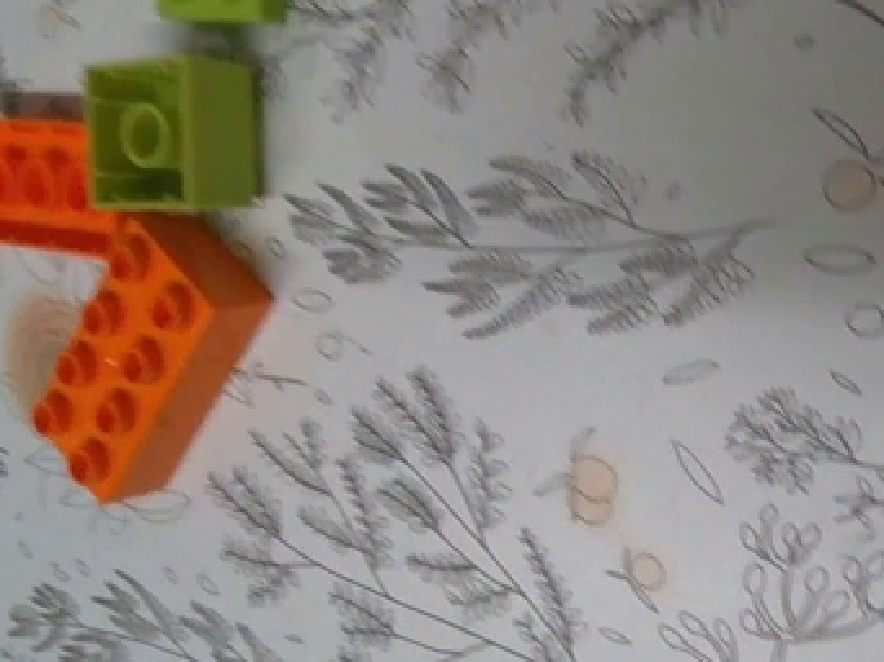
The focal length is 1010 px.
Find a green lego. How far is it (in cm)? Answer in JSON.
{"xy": [169, 120], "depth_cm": 21.3}
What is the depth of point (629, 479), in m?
0.19
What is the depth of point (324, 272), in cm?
22.3
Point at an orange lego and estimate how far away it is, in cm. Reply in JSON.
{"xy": [169, 321], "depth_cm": 22.0}
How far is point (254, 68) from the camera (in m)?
0.23
